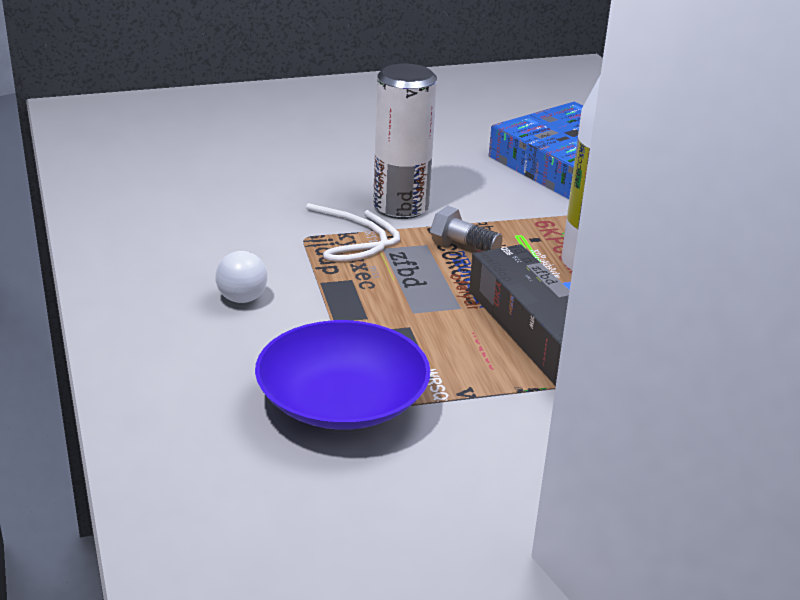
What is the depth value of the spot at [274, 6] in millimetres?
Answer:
about 1288 millimeters
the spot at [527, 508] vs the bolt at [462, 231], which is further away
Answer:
the bolt at [462, 231]
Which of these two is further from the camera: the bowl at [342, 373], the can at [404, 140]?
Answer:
the can
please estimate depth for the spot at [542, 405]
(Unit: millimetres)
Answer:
about 814 millimeters
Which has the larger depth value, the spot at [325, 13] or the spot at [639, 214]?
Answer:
the spot at [325, 13]
